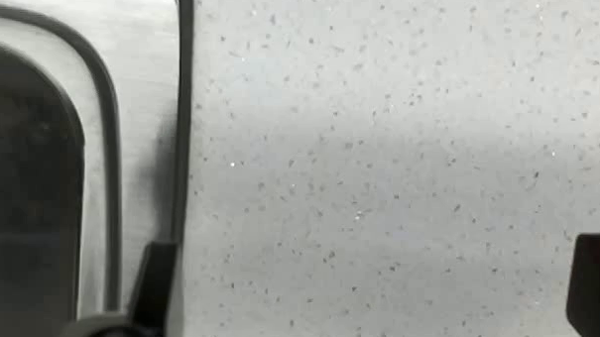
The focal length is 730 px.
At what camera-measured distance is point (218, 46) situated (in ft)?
1.105

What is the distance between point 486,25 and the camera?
347 mm

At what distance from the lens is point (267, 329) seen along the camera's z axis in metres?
0.367

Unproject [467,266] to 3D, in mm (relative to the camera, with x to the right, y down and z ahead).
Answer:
(83, 49, 371)

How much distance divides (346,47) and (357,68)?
11 millimetres

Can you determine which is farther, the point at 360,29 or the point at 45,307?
the point at 45,307

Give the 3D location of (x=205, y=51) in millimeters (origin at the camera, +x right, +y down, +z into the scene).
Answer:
(-44, -54, 337)

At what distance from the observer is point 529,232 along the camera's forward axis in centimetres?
37.1

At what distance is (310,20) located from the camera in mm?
339

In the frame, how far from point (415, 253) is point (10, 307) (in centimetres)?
27.8

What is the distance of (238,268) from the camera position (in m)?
0.359

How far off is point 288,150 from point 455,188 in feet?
0.277

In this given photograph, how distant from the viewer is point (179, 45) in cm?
32.5

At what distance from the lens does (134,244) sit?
0.334 m

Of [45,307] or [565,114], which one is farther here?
[45,307]

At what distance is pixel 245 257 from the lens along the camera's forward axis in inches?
14.09

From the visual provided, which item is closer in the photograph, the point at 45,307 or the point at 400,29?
the point at 400,29

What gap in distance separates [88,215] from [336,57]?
0.445ft

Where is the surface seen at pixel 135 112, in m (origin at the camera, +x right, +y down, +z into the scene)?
(-0.075, -0.025, 0.327)

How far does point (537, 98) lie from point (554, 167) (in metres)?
0.035

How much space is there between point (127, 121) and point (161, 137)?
0.017 m
